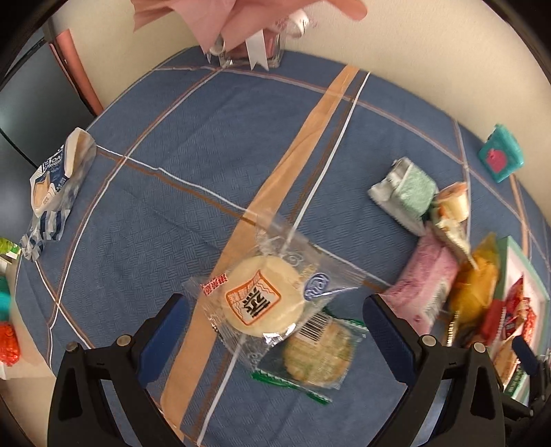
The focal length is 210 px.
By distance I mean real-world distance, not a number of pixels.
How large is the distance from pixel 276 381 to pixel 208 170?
7.84 inches

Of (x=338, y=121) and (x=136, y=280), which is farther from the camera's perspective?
(x=338, y=121)

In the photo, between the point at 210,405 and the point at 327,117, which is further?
the point at 327,117

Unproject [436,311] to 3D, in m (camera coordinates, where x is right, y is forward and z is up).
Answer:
(0.130, 0.125, -0.061)

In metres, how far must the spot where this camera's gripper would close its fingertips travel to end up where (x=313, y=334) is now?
0.044

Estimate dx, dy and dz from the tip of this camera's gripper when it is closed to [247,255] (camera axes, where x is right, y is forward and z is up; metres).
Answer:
(-0.022, 0.041, 0.019)

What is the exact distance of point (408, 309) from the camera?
128 mm

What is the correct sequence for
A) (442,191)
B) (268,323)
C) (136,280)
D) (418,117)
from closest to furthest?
1. (268,323)
2. (136,280)
3. (442,191)
4. (418,117)

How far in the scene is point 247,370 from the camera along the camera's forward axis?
0.142 meters

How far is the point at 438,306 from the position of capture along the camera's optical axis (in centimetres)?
12.6

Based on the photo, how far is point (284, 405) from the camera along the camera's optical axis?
0.131 meters

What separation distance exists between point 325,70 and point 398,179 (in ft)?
0.860

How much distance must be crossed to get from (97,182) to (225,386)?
28.1 cm

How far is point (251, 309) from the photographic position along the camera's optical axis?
117mm

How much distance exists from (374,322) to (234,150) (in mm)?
201

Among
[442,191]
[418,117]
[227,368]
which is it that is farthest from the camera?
[418,117]

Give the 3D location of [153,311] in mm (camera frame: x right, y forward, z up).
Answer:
(-105, 154, -65)

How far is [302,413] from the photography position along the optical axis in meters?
0.128

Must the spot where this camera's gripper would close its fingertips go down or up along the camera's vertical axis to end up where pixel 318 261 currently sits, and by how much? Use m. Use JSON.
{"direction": "up", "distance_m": 0.019}

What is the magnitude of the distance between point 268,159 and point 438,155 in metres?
0.238

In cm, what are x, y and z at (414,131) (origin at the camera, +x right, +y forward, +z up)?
(20.0, 22.8, 15.1)

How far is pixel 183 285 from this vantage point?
16.3cm

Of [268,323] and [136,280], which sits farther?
[136,280]

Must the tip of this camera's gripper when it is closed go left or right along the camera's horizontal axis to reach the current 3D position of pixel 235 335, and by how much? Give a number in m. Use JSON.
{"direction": "left", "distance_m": 0.031}

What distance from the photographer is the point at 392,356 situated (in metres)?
0.070

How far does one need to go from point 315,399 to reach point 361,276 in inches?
4.30

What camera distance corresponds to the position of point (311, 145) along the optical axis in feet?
0.692
